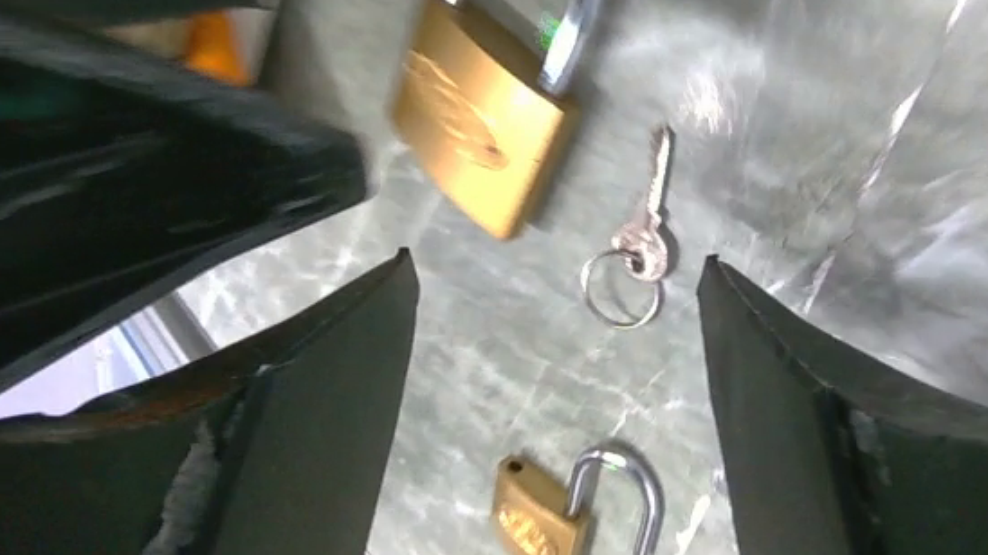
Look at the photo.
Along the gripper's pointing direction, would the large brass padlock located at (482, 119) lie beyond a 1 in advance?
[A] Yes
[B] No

A

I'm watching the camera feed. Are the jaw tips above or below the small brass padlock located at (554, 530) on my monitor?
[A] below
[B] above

B

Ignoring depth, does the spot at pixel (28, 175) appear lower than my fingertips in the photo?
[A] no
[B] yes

A

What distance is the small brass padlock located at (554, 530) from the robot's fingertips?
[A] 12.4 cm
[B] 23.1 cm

A

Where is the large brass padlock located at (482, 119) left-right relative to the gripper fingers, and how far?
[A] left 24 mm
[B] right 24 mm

A

